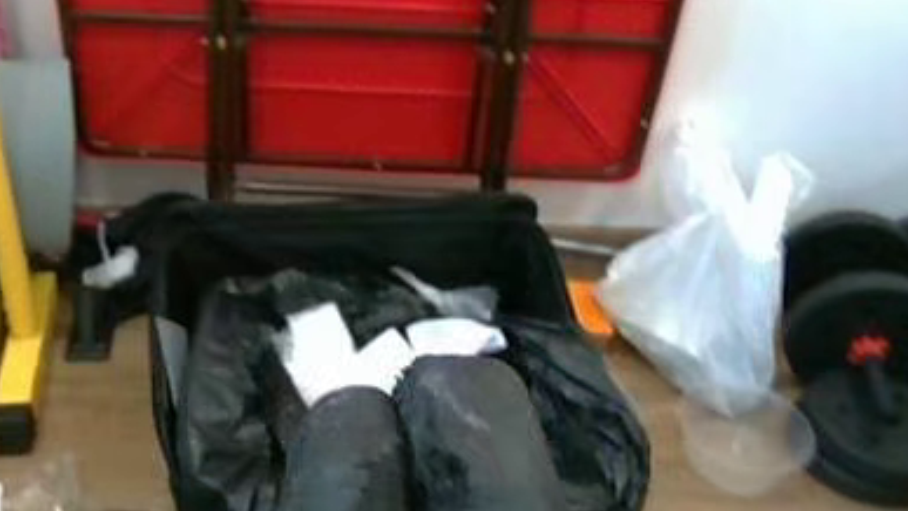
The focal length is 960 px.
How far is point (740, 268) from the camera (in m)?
1.319
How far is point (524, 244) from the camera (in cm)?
118.6
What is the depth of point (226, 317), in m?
1.083
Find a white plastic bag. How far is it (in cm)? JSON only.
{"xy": [693, 294], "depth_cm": 136.4}
